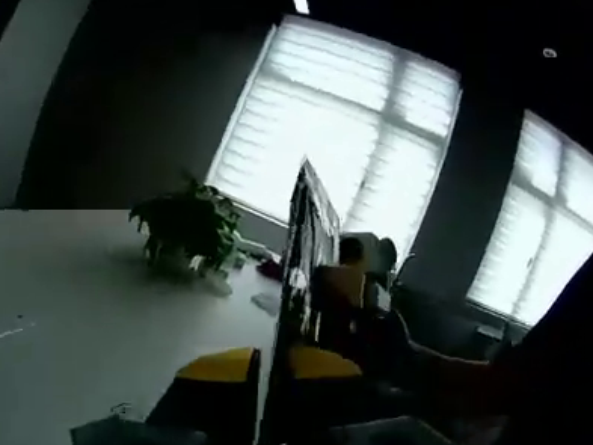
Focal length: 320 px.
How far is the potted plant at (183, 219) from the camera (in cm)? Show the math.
Actual size ≈ 32.9 cm
Endpoints: (168, 193), (213, 270)
Size in the image = √((213 - 168)² + (270 - 193)²) = 89 px
Distance = focal length · actual size / size in the image = 320 · 32.9 / 89 = 118.3 cm
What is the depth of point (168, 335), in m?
0.73
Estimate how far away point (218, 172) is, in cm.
274.4
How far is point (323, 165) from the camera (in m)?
2.51
